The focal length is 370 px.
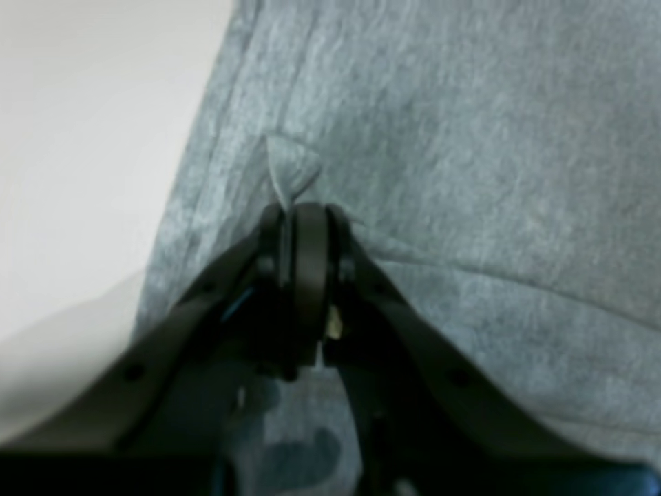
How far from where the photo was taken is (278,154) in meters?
0.123

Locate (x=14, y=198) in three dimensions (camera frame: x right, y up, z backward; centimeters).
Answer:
(-8.8, 1.4, -9.8)

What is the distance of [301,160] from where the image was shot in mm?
127

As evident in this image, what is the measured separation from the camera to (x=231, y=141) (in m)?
0.118

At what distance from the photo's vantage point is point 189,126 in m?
0.117

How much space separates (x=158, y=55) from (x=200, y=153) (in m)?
0.033

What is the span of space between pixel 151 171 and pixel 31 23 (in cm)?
5.1

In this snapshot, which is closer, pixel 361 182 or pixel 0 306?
pixel 0 306

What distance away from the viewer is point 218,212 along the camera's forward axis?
115mm

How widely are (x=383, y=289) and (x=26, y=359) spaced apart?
0.331ft

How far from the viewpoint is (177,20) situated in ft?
0.380

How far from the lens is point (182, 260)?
0.377 ft

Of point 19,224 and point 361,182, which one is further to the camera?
point 361,182

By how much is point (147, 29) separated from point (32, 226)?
0.225 feet

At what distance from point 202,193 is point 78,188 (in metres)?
0.035

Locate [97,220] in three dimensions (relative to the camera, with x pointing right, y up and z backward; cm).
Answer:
(-6.9, 0.8, -10.6)

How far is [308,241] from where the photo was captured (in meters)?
0.096

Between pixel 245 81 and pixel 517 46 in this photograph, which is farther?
pixel 517 46

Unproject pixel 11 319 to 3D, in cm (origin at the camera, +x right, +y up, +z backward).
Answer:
(-8.9, -2.0, -9.7)

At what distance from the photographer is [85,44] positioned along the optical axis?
10.5cm

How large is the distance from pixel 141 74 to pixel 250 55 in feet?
0.117
